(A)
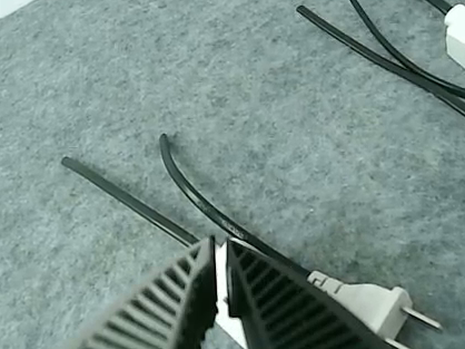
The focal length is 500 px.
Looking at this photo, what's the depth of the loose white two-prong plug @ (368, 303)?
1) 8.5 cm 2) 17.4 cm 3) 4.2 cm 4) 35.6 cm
2) 17.4 cm
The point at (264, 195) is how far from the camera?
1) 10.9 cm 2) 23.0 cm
2) 23.0 cm
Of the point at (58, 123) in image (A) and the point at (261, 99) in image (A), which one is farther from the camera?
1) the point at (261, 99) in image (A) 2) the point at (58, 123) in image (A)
2) the point at (58, 123) in image (A)
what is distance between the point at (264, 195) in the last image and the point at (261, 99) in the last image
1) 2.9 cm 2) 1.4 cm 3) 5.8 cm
3) 5.8 cm
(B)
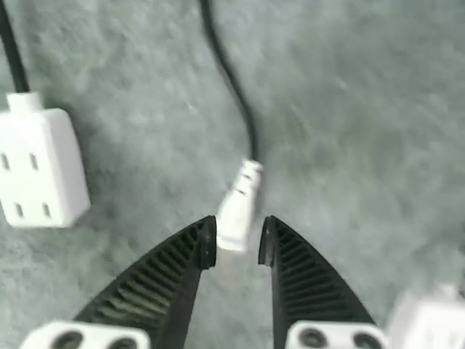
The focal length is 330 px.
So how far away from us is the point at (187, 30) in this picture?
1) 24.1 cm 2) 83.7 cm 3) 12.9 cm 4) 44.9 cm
3) 12.9 cm
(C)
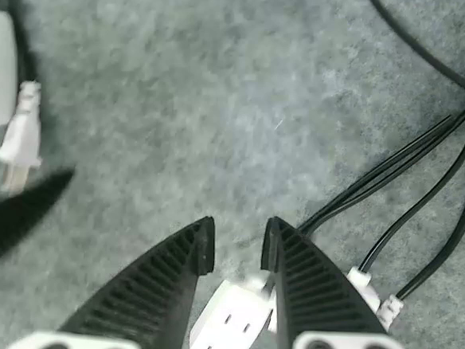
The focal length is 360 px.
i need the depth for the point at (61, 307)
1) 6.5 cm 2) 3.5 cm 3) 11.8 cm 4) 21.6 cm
4) 21.6 cm
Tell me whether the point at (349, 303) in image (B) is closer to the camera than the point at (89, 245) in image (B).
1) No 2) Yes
2) Yes
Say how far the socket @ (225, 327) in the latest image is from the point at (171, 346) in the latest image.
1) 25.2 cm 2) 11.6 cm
2) 11.6 cm
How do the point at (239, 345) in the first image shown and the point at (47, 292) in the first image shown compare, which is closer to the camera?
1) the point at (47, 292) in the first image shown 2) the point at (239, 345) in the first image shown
2) the point at (239, 345) in the first image shown
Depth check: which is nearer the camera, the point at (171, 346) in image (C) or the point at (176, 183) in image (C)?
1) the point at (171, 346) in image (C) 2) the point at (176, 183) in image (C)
1) the point at (171, 346) in image (C)
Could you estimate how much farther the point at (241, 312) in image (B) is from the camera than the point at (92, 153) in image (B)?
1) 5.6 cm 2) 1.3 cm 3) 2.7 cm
3) 2.7 cm
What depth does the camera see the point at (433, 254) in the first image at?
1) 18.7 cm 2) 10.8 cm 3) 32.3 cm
1) 18.7 cm
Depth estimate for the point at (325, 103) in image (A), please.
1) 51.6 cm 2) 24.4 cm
2) 24.4 cm
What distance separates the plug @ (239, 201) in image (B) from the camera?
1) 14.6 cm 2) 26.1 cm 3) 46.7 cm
1) 14.6 cm
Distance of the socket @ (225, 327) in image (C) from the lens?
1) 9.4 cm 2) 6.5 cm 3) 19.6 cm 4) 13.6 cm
3) 19.6 cm
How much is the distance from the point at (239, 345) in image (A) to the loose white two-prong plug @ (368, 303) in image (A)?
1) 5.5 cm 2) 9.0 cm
1) 5.5 cm
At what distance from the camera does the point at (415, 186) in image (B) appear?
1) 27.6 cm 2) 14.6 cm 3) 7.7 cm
2) 14.6 cm
